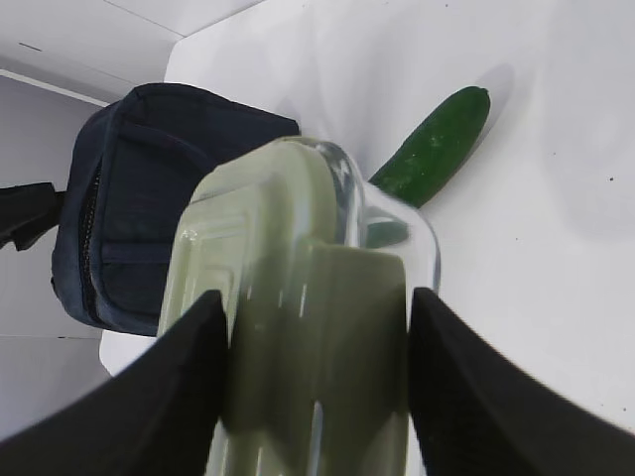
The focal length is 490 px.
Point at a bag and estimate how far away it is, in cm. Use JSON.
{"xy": [150, 189], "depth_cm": 40.8}
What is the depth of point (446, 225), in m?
0.367
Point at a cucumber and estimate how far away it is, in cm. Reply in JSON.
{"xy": [432, 149], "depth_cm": 34.1}
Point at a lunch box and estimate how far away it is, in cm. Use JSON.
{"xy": [299, 328], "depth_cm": 10.4}
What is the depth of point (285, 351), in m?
0.106
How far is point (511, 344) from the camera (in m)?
0.311
